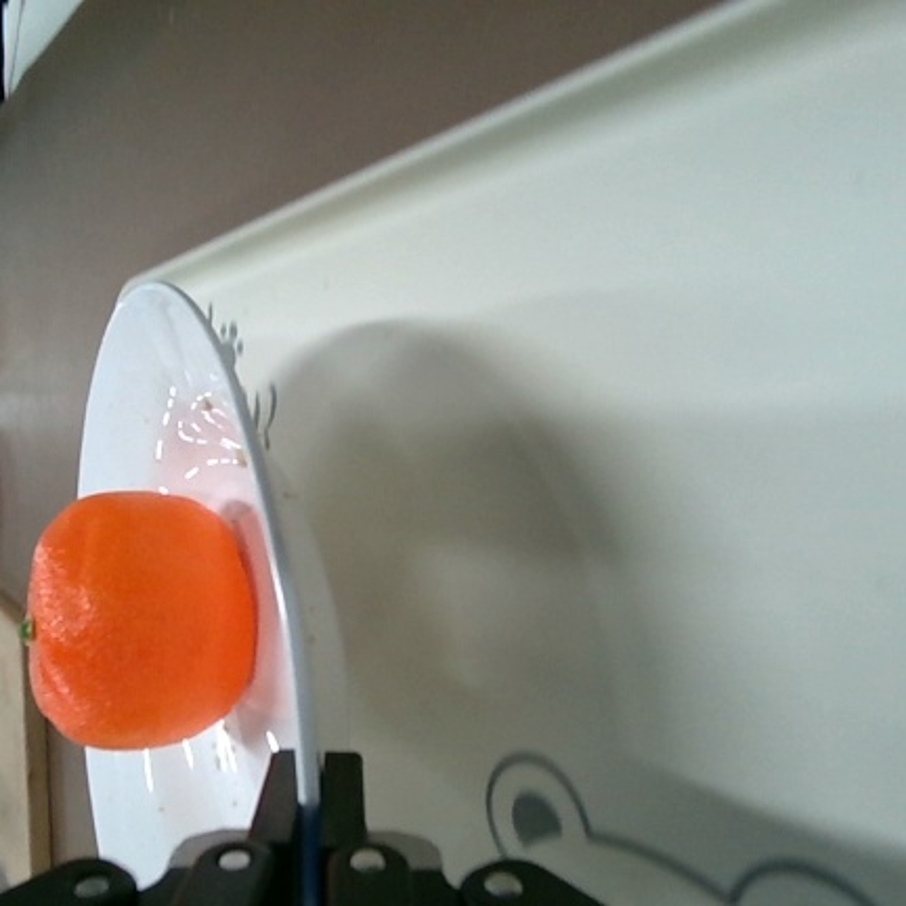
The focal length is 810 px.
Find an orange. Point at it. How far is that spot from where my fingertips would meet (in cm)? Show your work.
Where the fingertips would meet: at (323, 802), depth ≈ 16.4 cm
Orange: at (141, 598), depth ≈ 19.9 cm
Ahead = object depth - fingertip depth = 19.9 - 16.4 = 3.5 cm
Right of the fingertips ≈ -4.7 cm
Down from the fingertips ≈ -3.7 cm
Straight-line distance = √(ahead² + right² + down²) = √(3.5² + (-4.7)² + (-3.7)²) = 6.9 cm
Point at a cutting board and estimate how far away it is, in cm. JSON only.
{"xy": [1, 760], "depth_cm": 66.6}
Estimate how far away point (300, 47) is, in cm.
26.4
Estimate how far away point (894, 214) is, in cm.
12.9
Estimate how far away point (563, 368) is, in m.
0.184
